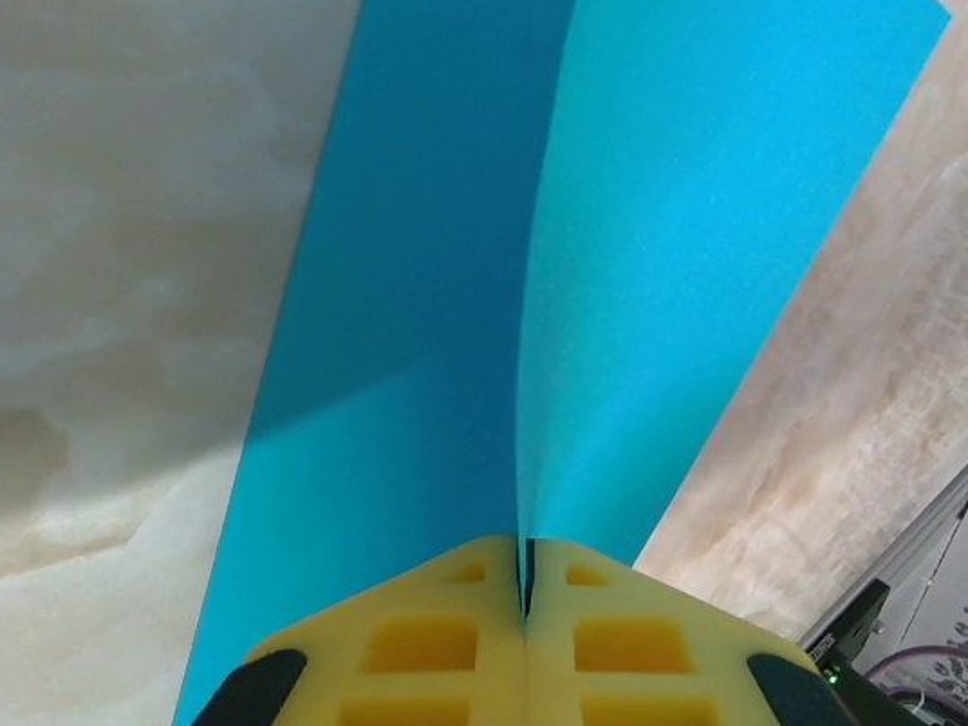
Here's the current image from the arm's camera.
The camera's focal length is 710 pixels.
I want to know how far the sheet at (678,203) is from the camera.
=> Around 0.142 m.
How far should the hand move laterally to line up with the sheet at (678,203)?
=> Something like 0.030 m right.
Tell me whether the sheet at (678,203) is above or below the gripper axis in the wrist view, and how far.
=> That's 0.030 m up, gripper frame.
